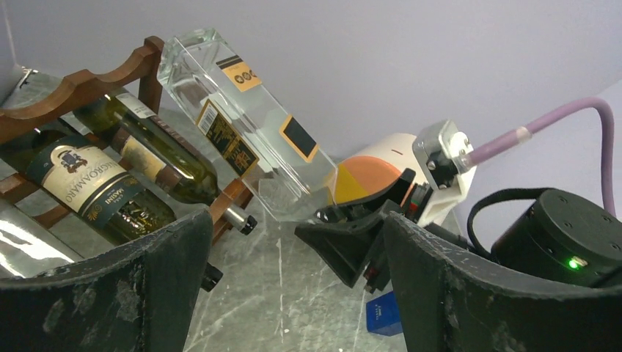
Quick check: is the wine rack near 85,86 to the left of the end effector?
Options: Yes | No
Yes
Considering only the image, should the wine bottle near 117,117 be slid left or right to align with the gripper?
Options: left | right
right
